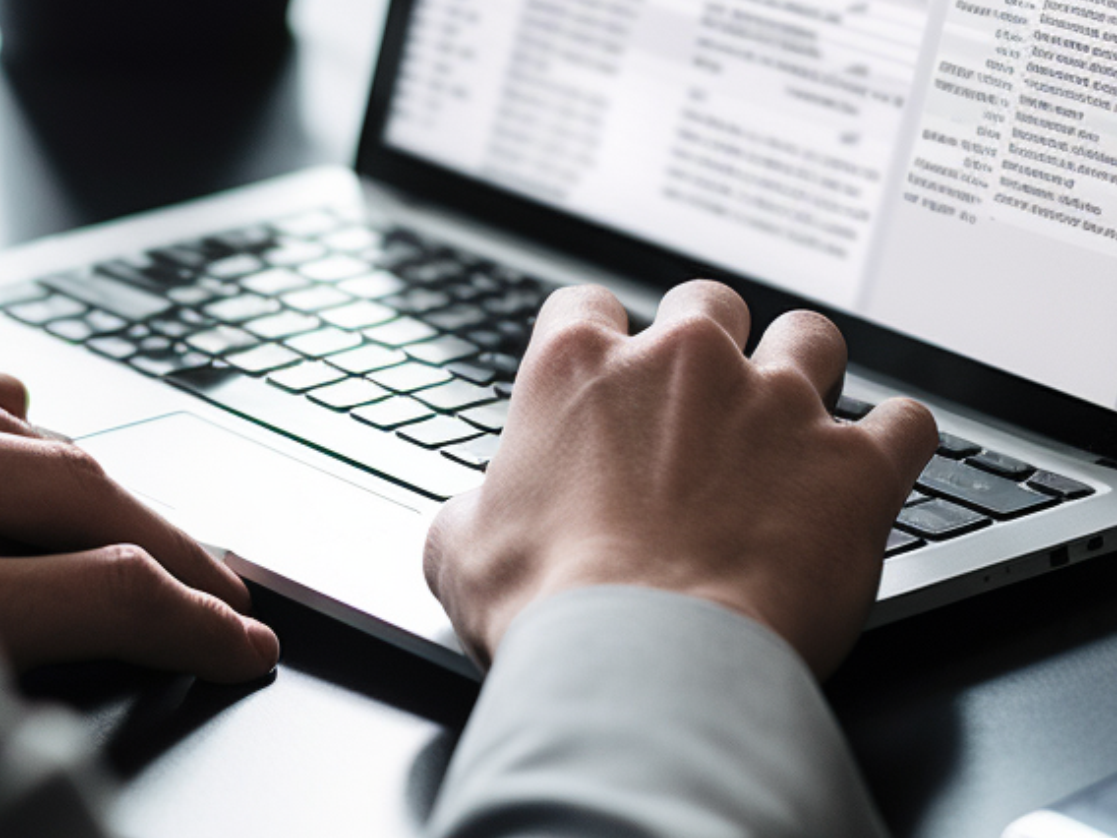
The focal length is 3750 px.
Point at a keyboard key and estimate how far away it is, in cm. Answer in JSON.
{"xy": [329, 429], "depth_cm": 69.6}
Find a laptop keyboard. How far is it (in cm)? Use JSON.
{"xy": [392, 357], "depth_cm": 72.3}
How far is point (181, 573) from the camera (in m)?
0.645
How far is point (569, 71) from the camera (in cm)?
77.1
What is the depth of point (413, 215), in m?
0.795
